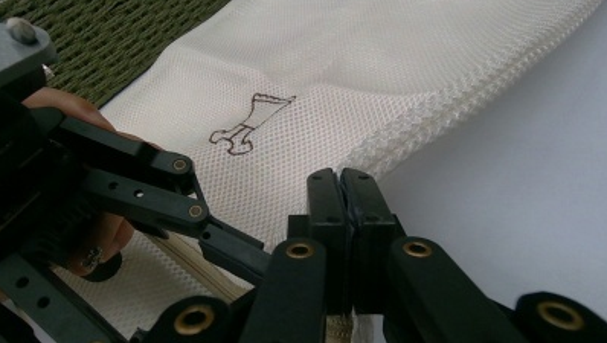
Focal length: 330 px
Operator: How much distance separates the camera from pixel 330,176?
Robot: 103mm
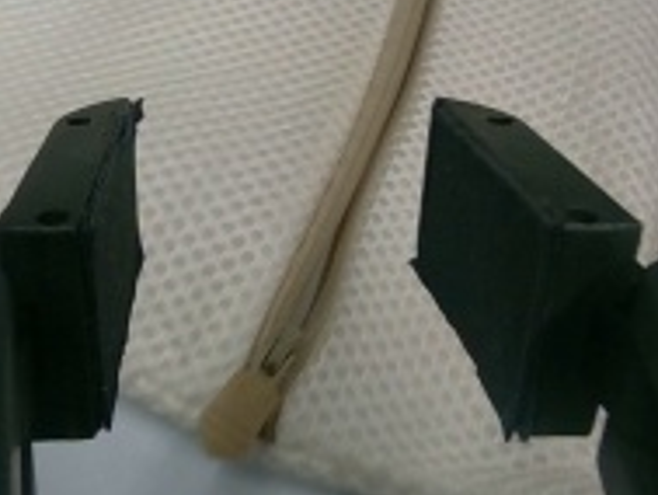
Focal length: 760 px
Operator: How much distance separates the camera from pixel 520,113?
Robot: 186mm
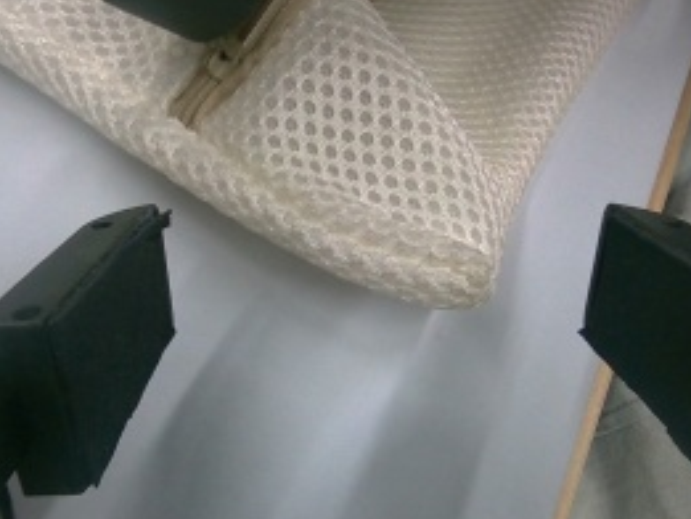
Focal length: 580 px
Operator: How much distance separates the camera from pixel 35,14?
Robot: 130mm
